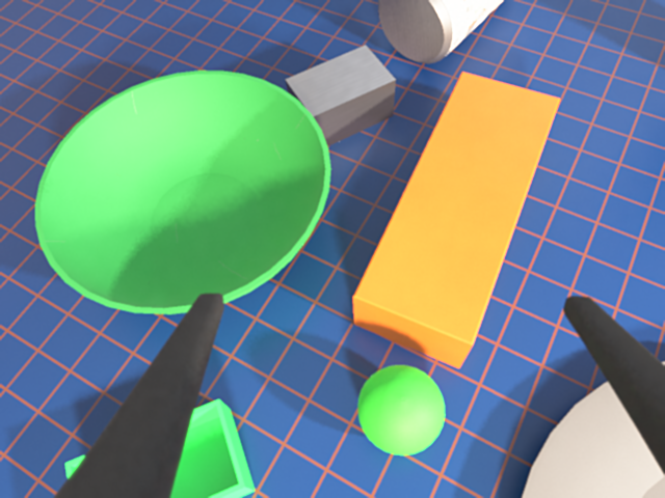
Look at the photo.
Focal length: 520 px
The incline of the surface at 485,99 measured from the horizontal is 0 deg.
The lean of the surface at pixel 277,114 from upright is 30 deg.
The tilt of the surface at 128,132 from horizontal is 55 deg.
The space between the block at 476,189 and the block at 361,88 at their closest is 1.6 in.
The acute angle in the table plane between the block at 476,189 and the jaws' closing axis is 65 deg.
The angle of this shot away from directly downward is 29 deg.
